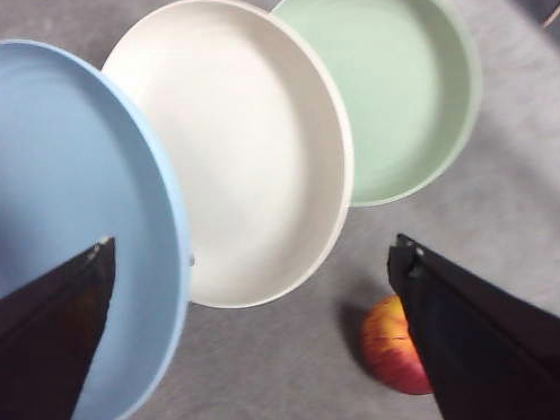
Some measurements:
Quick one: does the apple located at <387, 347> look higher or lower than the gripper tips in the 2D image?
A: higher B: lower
B
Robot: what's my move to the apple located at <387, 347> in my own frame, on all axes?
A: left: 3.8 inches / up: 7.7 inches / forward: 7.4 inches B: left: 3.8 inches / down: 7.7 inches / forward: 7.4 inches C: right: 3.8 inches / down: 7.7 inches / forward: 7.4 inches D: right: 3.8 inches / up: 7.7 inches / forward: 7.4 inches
C
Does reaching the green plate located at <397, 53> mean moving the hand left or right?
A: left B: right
B
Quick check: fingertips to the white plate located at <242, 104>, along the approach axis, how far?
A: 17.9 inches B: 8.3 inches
B
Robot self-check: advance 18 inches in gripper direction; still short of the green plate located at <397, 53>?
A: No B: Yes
A
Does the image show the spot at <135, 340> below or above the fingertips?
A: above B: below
B
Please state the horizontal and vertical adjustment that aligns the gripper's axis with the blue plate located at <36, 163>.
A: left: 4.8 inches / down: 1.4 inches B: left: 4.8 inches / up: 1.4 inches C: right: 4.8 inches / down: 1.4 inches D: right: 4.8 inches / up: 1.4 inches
A
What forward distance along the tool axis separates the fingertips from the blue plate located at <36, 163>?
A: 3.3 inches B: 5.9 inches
B
